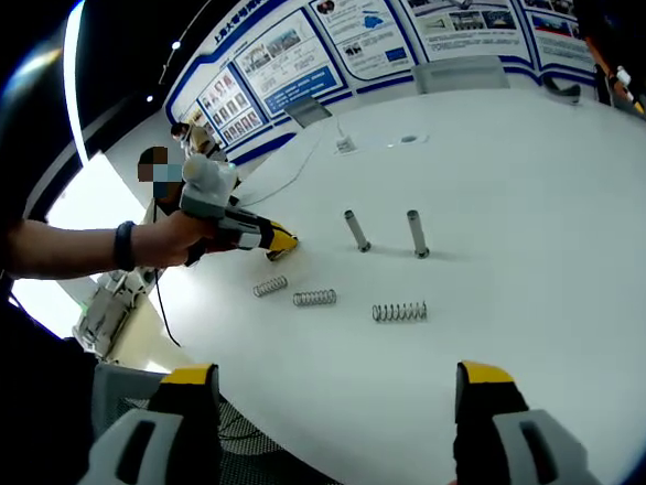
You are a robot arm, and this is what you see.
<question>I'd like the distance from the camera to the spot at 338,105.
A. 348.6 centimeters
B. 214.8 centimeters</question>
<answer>B</answer>
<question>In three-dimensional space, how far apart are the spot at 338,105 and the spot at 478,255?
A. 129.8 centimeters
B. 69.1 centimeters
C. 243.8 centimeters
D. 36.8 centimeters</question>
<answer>C</answer>
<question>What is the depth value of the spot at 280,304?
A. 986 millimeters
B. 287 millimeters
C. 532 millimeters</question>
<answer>B</answer>
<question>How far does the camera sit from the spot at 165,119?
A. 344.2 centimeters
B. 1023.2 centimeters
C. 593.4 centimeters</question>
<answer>A</answer>
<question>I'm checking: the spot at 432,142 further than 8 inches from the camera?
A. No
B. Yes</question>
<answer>B</answer>
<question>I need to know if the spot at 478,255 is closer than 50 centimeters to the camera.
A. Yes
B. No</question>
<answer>A</answer>
